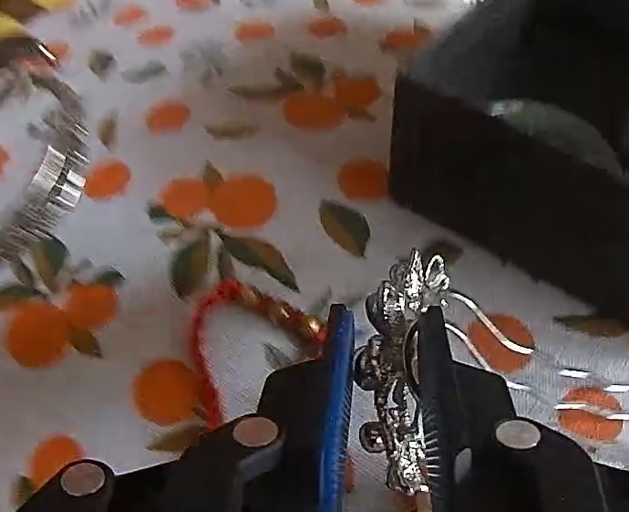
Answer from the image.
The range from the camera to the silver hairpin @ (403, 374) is 12 centimeters.
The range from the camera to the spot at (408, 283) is 13 centimeters.
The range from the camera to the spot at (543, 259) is 17 centimeters.
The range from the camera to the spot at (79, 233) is 20 centimeters.
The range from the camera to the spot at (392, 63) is 25 centimeters.
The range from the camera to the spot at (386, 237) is 19 centimeters.
